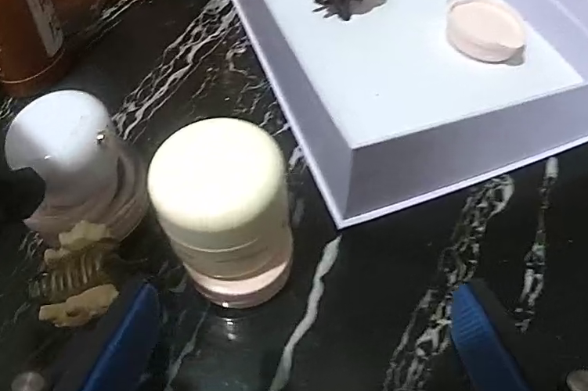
Query: Which side of centre, left or right, is the only one the cream-and-brown hair clip is absent from?
Result: right
Query: Starting from the middle of the photo, should the arm slide left or right to touch the cream-and-brown hair clip?
Result: left
Query: To set a block down between the cream cap at (223, 202) and the pale blue-white cap at (70, 156) in the image, which side of the pale blue-white cap at (70, 156) should it go on, right or left?
Result: right
Query: If this photo were placed immediately to the left of another photo, would the open lavender box at (474, 156) be closer to the join than to this photo's outer edge?
Result: yes
Query: When a scanner sweeps this picture from top to bottom, does it reach the cream-and-brown hair clip earlier than the pale blue-white cap at (70, 156)?
Result: no
